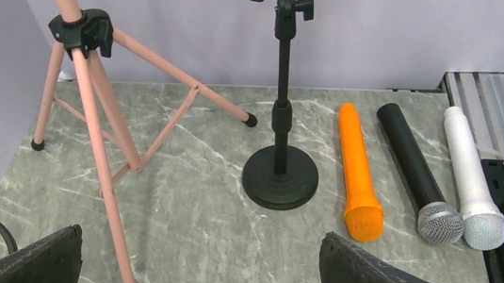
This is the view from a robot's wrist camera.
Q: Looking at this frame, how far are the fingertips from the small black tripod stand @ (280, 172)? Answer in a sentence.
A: The fingertips are 442 mm from the small black tripod stand @ (280, 172).
